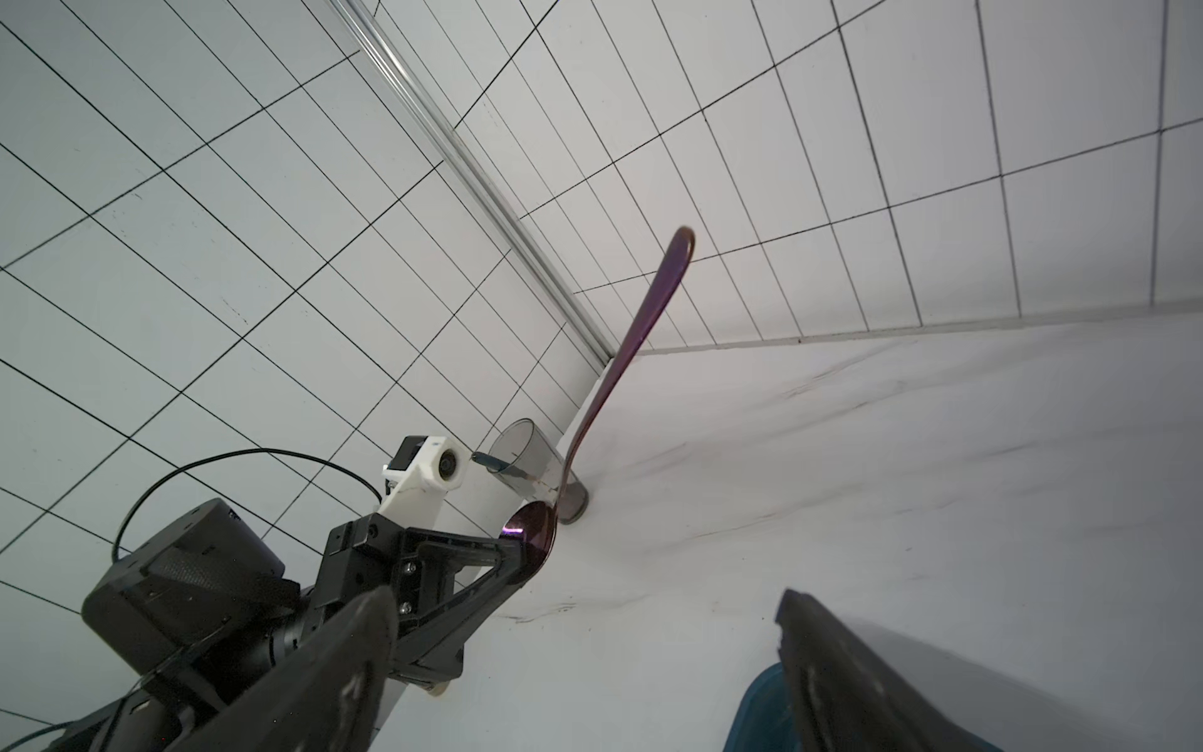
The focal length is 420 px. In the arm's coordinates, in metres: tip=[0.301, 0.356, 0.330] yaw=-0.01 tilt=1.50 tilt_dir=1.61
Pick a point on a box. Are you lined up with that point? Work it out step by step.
Box: pixel (756, 715)
Spot straight below the gripper: below the picture
Gap right in the picture ~ -0.040 m
Gap up in the picture ~ 0.072 m
Picture right, in the arm's axes = (cos(yaw), sin(yaw)) = (cos(-0.01), sin(-0.01)) = (1.000, -0.010)
Picture up, in the arm's axes = (-sin(yaw), cos(yaw)) = (0.010, 1.000)
Move = gap right * picture right + gap up * picture up = -0.040 * (1.000, -0.010) + 0.072 * (0.010, 1.000) = (-0.039, 0.072) m
Target = tip + move = (0.301, 0.356) + (-0.039, 0.072) = (0.262, 0.428) m
Length of the move = sqrt((-0.039)**2 + 0.072**2) = 0.082 m
Lined up (within 0.02 m)? 0.082 >= 0.02, so no
